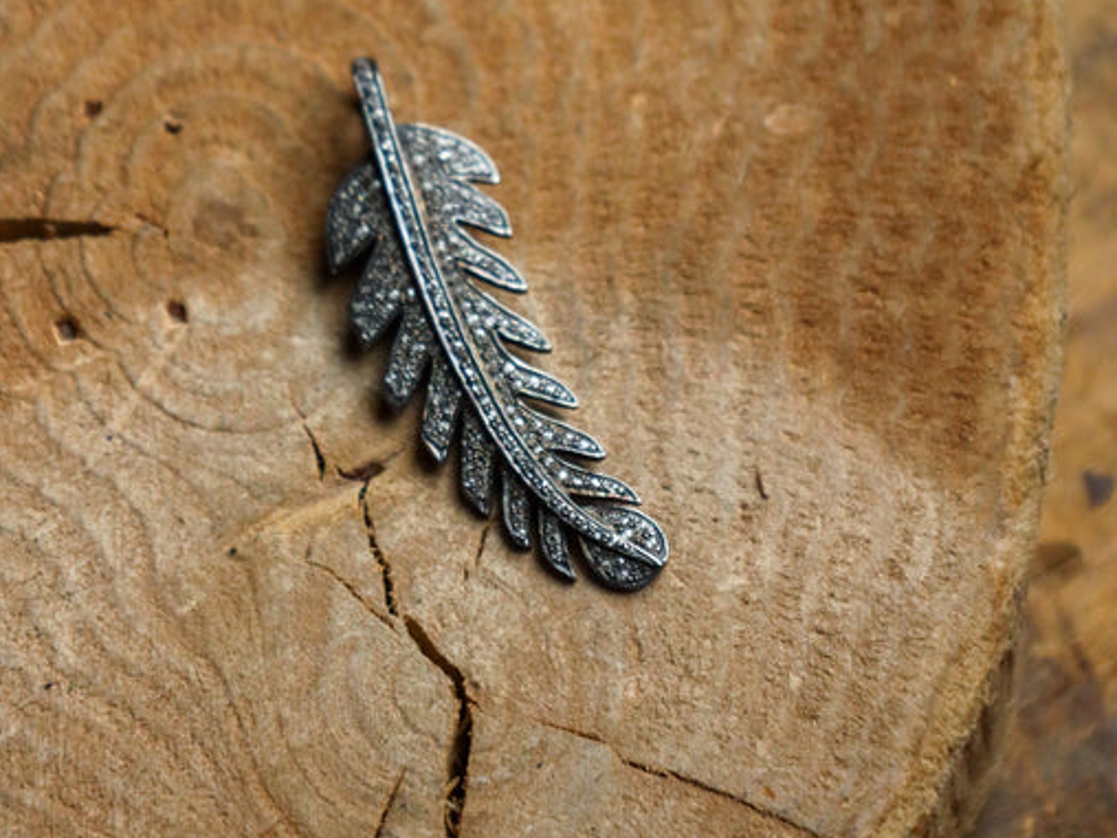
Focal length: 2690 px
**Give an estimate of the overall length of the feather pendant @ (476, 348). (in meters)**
0.048 m.

